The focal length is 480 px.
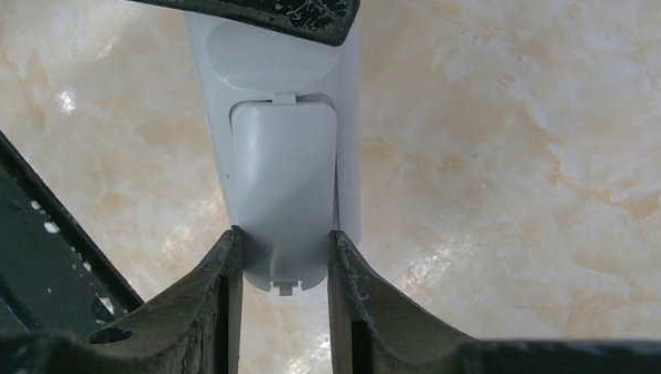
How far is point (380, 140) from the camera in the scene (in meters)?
0.29

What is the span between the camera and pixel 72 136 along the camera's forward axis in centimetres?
30.0

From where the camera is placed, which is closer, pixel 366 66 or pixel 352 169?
pixel 352 169

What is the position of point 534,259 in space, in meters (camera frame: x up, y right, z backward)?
(-0.044, 0.122, -0.297)

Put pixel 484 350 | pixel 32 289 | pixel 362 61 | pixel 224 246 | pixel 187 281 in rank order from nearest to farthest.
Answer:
pixel 484 350 → pixel 187 281 → pixel 224 246 → pixel 362 61 → pixel 32 289

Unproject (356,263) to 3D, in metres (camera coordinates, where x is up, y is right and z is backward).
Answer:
(-0.018, 0.006, -0.114)

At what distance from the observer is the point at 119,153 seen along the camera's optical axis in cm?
30.0

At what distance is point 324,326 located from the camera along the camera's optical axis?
308 millimetres

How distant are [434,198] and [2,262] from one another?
0.29 meters

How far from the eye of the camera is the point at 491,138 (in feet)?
0.95

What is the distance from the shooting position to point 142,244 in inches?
12.09

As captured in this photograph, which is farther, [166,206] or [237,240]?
[166,206]

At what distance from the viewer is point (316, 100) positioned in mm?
128

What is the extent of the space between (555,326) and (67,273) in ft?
1.02

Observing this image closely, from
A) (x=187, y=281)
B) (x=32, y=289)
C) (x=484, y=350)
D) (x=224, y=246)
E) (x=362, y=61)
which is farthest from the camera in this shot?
(x=32, y=289)

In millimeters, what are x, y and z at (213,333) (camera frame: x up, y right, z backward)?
(-23, -18, -75)

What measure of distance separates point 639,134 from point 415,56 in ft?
0.45

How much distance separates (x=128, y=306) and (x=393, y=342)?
287 mm

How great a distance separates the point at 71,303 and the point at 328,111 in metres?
0.27

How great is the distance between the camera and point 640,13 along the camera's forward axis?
0.909 feet

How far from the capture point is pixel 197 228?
0.998 feet

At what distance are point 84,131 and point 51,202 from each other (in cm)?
5.3

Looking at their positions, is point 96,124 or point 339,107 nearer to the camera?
point 339,107
